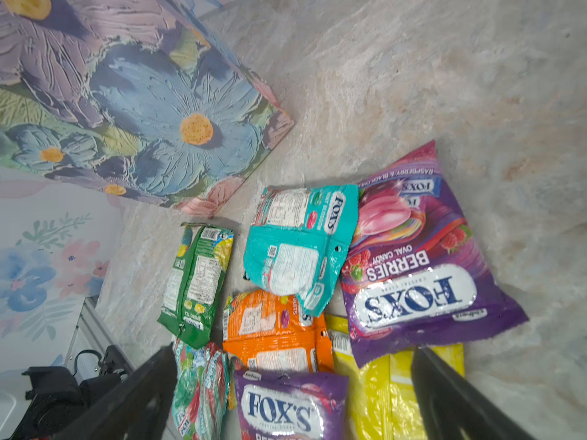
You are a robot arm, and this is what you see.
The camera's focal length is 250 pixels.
Query: If one person said the yellow snack pouch at pixel x=381, y=390 is left of the orange pouch at pixel x=276, y=338 and another said the orange pouch at pixel x=276, y=338 is left of the yellow snack pouch at pixel x=381, y=390, which claim would be wrong, the first claim or the second claim?
Result: the first claim
Query: If every pixel's x is replaced by image width minus x, does the purple pouch at pixel x=422, y=295 then sit to the right or left of the teal pouch at pixel x=300, y=234?
Result: left
Query: Suppose something hits the orange pouch at pixel x=276, y=338 on the side opposite the yellow snack pouch at pixel x=381, y=390. Does the orange pouch at pixel x=276, y=338 move left or right in the image?
Result: right
